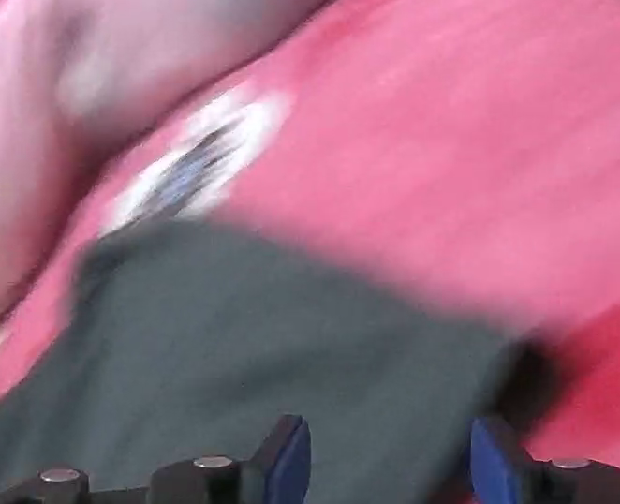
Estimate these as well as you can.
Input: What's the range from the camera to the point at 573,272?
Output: Close to 21.5 centimeters.
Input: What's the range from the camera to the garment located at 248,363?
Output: Close to 26.5 centimeters.
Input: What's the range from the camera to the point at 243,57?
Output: Close to 68.8 centimeters.
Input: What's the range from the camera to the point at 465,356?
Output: Close to 20.2 centimeters.
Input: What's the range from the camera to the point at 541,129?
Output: Close to 27.6 centimeters.
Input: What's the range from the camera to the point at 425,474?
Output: Close to 19.0 centimeters.
